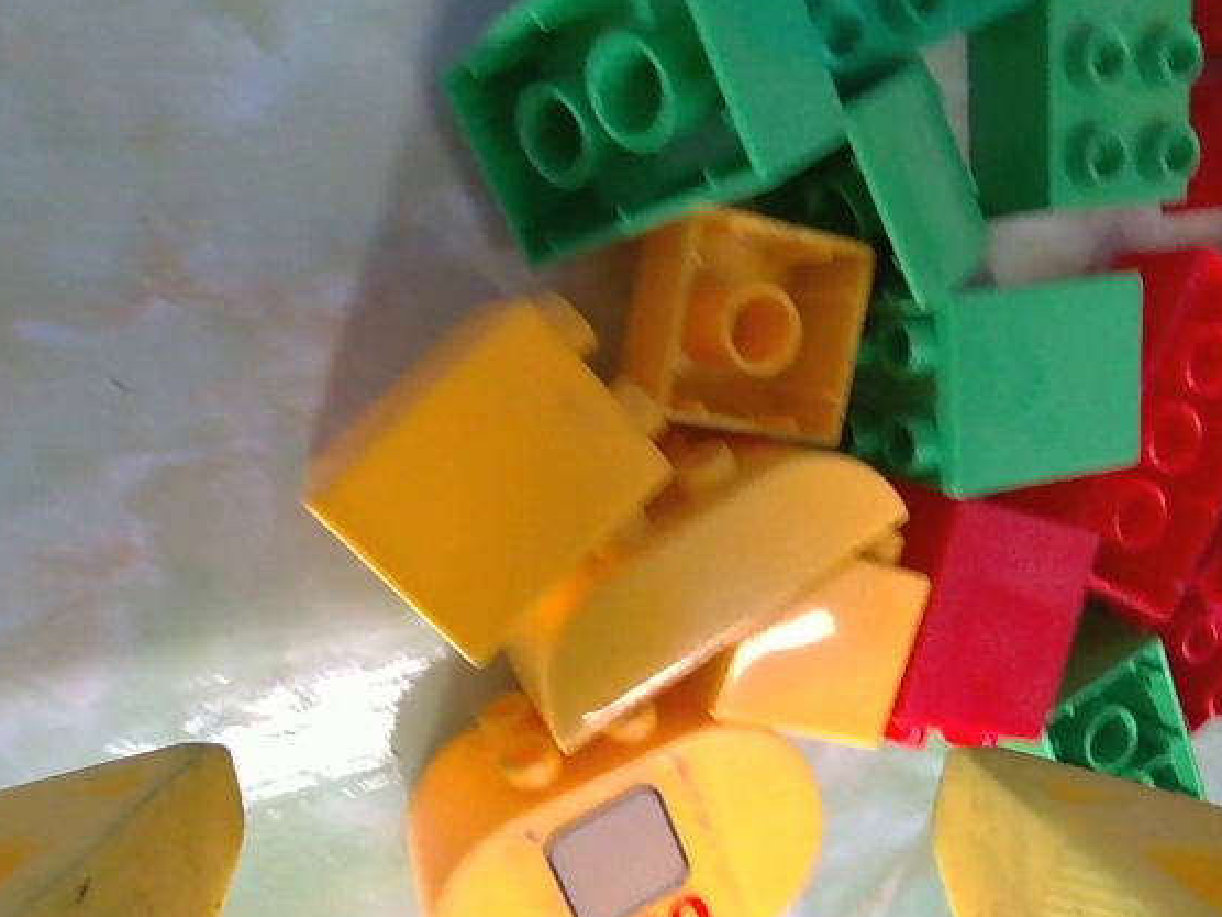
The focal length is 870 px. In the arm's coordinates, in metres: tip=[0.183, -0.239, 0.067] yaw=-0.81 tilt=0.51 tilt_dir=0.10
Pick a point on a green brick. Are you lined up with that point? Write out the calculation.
Green brick: at (1082, 80)
Going straight down, the gripper lands at: (526, 662)
Error right in the picture ≈ 0.097 m
Error up in the picture ≈ 0.090 m
Picture right, in the arm's axes = (cos(yaw), sin(yaw)) = (cos(-0.81), sin(-0.81)) = (0.689, -0.724)
Picture up, in the arm's axes = (-sin(yaw), cos(yaw)) = (0.724, 0.689)
Move = error right × picture right + error up × picture up = 0.097 × (0.689, -0.724) + 0.090 × (0.724, 0.689) = (0.132, -0.008) m
Goal = tip + move = (0.183, -0.239) + (0.132, -0.008) = (0.315, -0.247) m
Distance to move = √(0.132² + (-0.008)²) = 0.132 m
Lined up (within 0.02 m)? 0.132 ≥ 0.02, so no
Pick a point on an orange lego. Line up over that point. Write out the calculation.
Orange lego: at (748, 311)
Going straight down, the gripper lands at: (526, 662)
Error right in the picture ≈ 0.038 m
Error up in the picture ≈ 0.050 m
Picture right, in the arm's axes = (cos(yaw), sin(yaw)) = (cos(-0.81), sin(-0.81)) = (0.689, -0.724)
Picture up, in the arm's axes = (-sin(yaw), cos(yaw)) = (0.724, 0.689)
Move = error right × picture right + error up × picture up = 0.038 × (0.689, -0.724) + 0.050 × (0.724, 0.689) = (0.062, 0.007) m
Goal = tip + move = (0.183, -0.239) + (0.062, 0.007) = (0.245, -0.232) m
Distance to move = √(0.062² + 0.007²) = 0.062 m
Lined up before the move (within 0.02 m)? 0.062 ≥ 0.02, so no
